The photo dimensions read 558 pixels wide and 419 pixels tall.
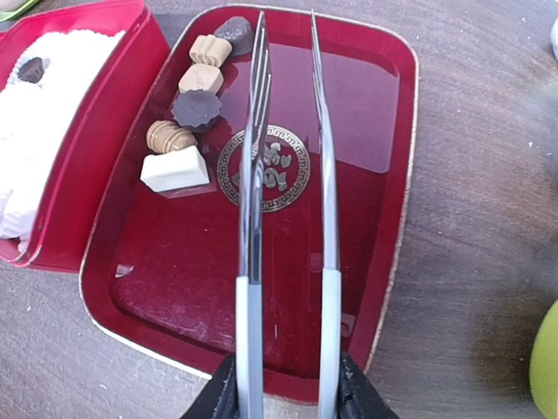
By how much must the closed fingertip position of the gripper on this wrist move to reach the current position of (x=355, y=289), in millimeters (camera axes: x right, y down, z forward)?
(38, -10, 63)

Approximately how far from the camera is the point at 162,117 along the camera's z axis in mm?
183

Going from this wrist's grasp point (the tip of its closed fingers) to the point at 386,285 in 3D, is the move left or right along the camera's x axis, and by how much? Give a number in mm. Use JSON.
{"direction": "right", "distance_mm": 50}

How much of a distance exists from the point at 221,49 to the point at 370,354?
0.659ft

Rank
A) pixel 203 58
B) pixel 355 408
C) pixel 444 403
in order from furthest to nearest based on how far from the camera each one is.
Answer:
pixel 203 58 > pixel 444 403 > pixel 355 408

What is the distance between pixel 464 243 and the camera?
0.524 ft

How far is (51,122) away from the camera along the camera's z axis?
0.169 metres

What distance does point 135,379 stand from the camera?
146 mm

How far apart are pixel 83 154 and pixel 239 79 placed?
113 mm

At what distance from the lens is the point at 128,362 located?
0.487 feet

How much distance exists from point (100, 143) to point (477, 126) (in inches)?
9.84

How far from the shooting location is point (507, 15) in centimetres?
21.4

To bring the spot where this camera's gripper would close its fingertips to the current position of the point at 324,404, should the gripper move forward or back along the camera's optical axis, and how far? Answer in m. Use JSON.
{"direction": "back", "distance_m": 0.025}

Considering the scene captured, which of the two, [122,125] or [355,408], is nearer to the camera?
[355,408]

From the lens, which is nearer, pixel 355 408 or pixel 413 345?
pixel 355 408

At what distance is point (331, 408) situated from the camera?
2.64 inches

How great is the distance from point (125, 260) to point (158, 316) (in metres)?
0.040

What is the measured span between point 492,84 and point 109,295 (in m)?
0.324

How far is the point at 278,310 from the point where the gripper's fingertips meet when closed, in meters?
0.062

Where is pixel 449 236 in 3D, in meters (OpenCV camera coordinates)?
(0.102, 0.017, 0.161)

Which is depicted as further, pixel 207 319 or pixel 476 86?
pixel 476 86

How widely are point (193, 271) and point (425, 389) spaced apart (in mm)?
155

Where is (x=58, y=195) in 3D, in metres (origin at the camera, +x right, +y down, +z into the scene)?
(-0.115, -0.006, 0.121)

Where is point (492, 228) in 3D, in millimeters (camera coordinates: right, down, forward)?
(137, 14, 161)

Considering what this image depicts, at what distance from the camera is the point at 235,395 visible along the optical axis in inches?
2.79

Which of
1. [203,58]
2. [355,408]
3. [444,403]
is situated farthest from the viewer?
[203,58]

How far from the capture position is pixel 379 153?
0.174m
